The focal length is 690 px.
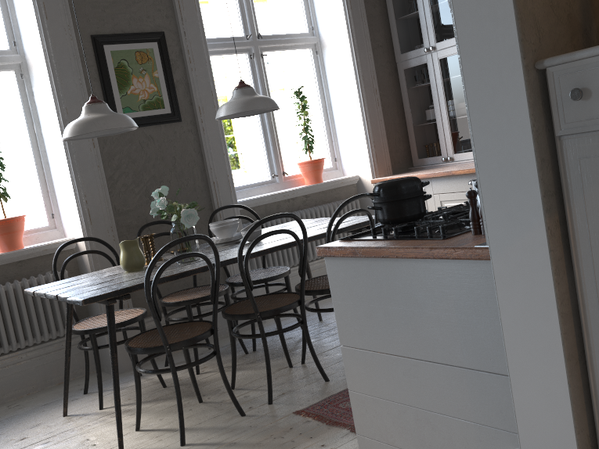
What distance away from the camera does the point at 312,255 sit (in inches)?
220

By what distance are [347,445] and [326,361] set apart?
1.13m

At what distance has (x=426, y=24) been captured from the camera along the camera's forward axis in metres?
5.62

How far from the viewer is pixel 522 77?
158 centimetres

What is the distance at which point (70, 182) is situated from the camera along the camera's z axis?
172 inches

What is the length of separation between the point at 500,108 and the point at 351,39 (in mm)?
4267

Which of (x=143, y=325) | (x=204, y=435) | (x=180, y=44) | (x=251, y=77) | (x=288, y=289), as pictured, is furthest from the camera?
(x=251, y=77)

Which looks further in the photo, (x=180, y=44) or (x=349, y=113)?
(x=349, y=113)

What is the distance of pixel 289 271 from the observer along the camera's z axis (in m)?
4.52

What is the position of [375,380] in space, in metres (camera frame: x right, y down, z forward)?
(0.25, 0.52, 2.31)

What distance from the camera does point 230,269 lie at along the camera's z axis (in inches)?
196

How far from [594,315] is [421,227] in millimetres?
858

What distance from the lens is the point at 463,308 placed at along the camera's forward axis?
6.35ft

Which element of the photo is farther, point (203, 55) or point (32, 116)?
point (203, 55)

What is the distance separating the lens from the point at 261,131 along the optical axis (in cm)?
568

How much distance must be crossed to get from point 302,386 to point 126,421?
916 millimetres

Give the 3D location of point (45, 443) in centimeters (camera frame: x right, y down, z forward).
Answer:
(-126, 109, 341)

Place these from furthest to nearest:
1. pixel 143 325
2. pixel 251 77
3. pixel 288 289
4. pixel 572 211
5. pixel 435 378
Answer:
pixel 251 77
pixel 288 289
pixel 143 325
pixel 435 378
pixel 572 211

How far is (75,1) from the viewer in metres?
4.38

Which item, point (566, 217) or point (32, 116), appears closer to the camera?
point (566, 217)

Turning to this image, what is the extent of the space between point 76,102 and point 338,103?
241 centimetres

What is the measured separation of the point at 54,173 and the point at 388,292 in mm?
3103

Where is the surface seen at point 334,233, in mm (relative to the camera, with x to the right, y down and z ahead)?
(182, 47, 3591)
